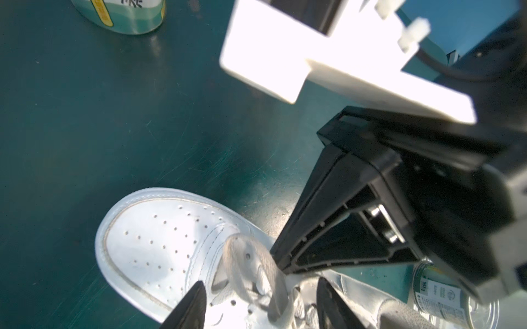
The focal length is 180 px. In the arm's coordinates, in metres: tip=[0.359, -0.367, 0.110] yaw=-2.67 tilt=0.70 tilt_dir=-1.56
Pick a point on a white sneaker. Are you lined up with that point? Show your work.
White sneaker: at (167, 232)
Spot straight below the gripper: (223, 251)
Offset right in the picture ≈ -0.047 m
Offset up in the picture ≈ 0.024 m
Picture right, in the arm's axes = (cos(yaw), sin(yaw)) = (cos(-2.67), sin(-2.67)) = (-0.891, -0.454)
Picture up, in the arm's axes = (-sin(yaw), cos(yaw)) = (0.454, -0.891)
Move = offset right × picture right + offset up × picture up = -0.047 × (-0.891, -0.454) + 0.024 × (0.454, -0.891) = (0.053, 0.000) m
New position = tip + move = (0.359, -0.367) + (0.053, 0.000) = (0.412, -0.367) m
Distance to move = √(0.053² + 0.000²) = 0.053 m
Lined up (within 0.02 m)? 0.053 ≥ 0.02, so no
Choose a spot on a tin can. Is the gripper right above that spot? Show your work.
Tin can: at (125, 16)
Spot straight below the gripper: (223, 251)
Offset right in the picture ≈ -0.090 m
Offset up in the picture ≈ 0.184 m
Picture right, in the arm's axes = (cos(yaw), sin(yaw)) = (cos(-2.67), sin(-2.67)) = (-0.891, -0.454)
Picture up, in the arm's axes = (-sin(yaw), cos(yaw)) = (0.454, -0.891)
Move = offset right × picture right + offset up × picture up = -0.090 × (-0.891, -0.454) + 0.184 × (0.454, -0.891) = (0.164, -0.123) m
New position = tip + move = (0.359, -0.367) + (0.164, -0.123) = (0.523, -0.490) m
Distance to move = √(0.164² + (-0.123)²) = 0.205 m
Lined up (within 0.02 m)? 0.205 ≥ 0.02, so no
